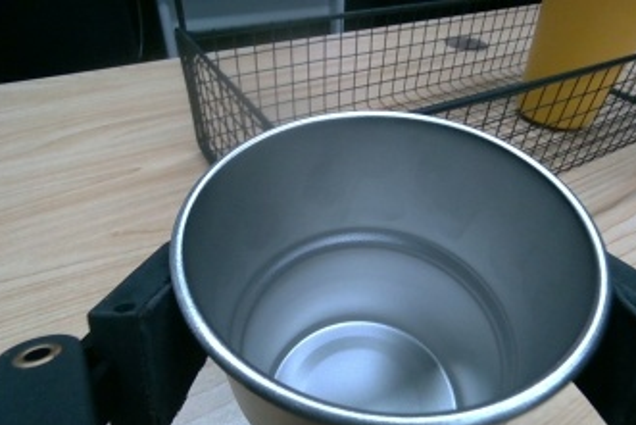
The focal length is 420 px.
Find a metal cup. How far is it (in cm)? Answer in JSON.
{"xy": [391, 264], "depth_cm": 11.9}
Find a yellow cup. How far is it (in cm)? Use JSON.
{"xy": [590, 31], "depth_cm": 27.1}
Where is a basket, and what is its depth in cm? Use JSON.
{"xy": [306, 68], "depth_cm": 39.6}
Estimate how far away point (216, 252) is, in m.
0.08
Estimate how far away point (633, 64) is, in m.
0.45
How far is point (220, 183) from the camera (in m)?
0.08
